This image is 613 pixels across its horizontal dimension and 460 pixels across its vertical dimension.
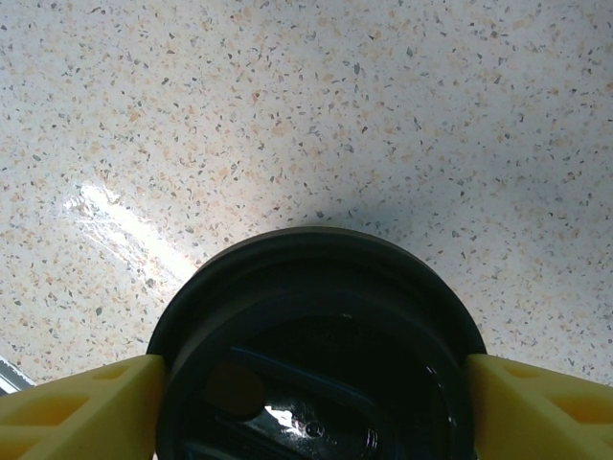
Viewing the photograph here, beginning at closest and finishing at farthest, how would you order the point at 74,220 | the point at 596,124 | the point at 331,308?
the point at 331,308
the point at 596,124
the point at 74,220

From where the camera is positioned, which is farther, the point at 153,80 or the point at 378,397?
the point at 153,80

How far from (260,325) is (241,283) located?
1.4 cm

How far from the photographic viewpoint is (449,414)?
8.0 centimetres

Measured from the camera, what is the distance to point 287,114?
18.9 cm

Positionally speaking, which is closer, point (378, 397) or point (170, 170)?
point (378, 397)

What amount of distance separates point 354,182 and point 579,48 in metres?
0.124

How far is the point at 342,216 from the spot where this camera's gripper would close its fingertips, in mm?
113

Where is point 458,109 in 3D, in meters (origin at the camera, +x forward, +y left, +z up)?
(0.185, -0.074, 0.061)

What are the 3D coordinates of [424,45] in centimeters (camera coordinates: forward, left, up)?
(18.1, -5.7, 9.1)

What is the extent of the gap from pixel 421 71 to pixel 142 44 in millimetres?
140

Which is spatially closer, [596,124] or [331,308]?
[331,308]

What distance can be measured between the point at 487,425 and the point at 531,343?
0.481ft

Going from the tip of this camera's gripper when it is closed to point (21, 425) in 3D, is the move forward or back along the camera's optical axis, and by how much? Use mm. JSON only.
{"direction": "back", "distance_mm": 30}

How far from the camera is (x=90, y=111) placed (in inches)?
7.62

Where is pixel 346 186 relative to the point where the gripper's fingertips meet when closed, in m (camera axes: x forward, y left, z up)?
(0.100, -0.018, 0.059)

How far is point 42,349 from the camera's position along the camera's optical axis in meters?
0.217

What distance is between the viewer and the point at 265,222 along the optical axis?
199 mm

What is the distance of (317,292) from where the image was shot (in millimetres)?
75

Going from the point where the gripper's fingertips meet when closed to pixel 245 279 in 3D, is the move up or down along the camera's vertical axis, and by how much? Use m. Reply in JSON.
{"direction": "up", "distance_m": 0.024}

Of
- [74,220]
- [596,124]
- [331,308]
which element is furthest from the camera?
[74,220]

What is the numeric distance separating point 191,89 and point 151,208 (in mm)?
65

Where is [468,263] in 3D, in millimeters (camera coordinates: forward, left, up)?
(197, -85, -15)

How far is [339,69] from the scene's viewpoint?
0.184 metres

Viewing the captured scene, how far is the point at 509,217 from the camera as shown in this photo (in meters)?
0.192

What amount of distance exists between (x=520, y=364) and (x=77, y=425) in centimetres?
8.8

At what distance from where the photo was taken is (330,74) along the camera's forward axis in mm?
185
